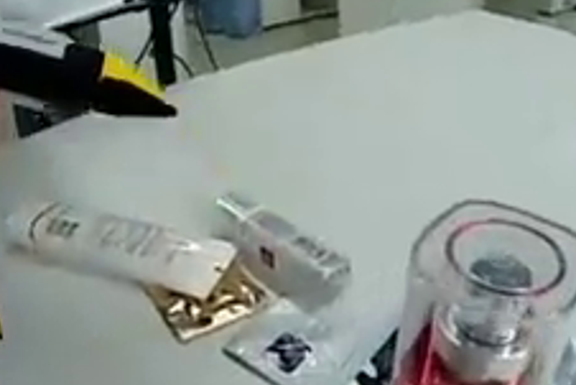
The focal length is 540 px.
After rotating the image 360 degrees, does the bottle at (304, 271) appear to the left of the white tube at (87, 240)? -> no
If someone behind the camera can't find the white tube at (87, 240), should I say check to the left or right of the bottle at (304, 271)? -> left
